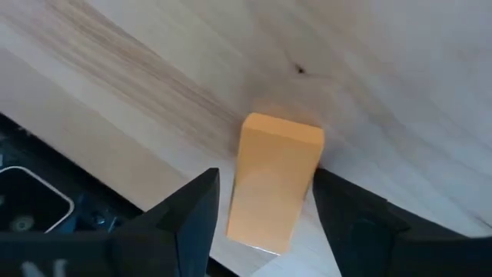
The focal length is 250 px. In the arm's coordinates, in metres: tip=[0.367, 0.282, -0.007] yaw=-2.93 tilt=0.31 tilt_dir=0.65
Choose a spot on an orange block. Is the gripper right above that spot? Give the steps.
Orange block: at (274, 182)
Spot straight below the gripper: (269, 181)
Offset right in the image ~ 0.003 m
Offset up in the image ~ 0.006 m
Image right, in the arm's axes = (cos(yaw), sin(yaw)) = (cos(-2.93), sin(-2.93)) = (-0.978, -0.210)
Image up, in the arm's axes = (-sin(yaw), cos(yaw)) = (0.210, -0.978)
Move = offset right * image right + offset up * image up = 0.003 * (-0.978, -0.210) + 0.006 * (0.210, -0.978) = (-0.002, -0.006) m
New position = tip + move = (0.367, 0.282) + (-0.002, -0.006) = (0.365, 0.276) m
Length of the move = sqrt((-0.002)**2 + (-0.006)**2) = 0.006 m
Lined up (within 0.02 m)? 0.006 < 0.02, so yes
